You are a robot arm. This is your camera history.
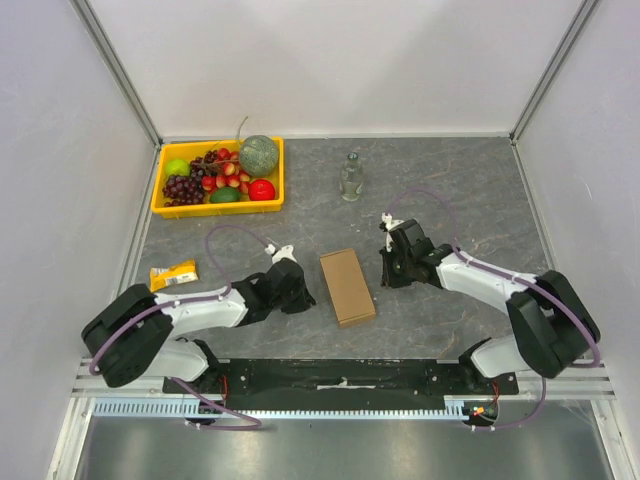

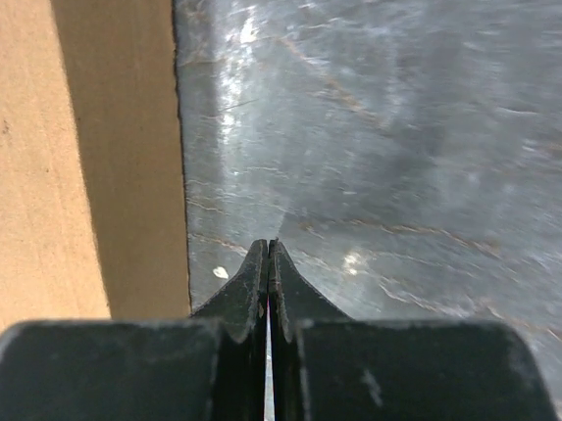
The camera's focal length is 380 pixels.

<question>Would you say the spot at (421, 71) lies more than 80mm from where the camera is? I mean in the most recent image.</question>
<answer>Yes</answer>
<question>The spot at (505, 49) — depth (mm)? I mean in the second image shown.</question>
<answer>118mm</answer>
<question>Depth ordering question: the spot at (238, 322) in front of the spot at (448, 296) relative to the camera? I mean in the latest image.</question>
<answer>Yes</answer>
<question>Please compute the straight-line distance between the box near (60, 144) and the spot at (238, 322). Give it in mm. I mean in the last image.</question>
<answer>76mm</answer>
